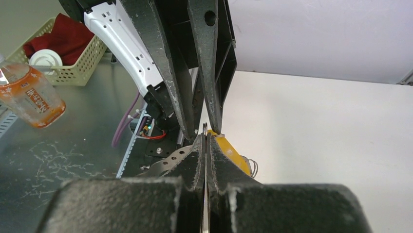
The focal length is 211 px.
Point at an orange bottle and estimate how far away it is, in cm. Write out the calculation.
Location: (31, 97)
Opposite edges: (12, 111), (43, 74)
Size in pixels = sqrt((43 - 12)**2 + (111 - 74)**2) = 48 px
Physical size ~ 10.7 cm
Depth = focal length * physical size / size in pixels = 211 * 10.7 / 48 = 47.0 cm
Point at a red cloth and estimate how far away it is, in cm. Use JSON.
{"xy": [58, 34], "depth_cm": 69.7}
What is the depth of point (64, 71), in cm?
59.5
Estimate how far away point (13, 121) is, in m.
0.56
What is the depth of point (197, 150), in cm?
11.1
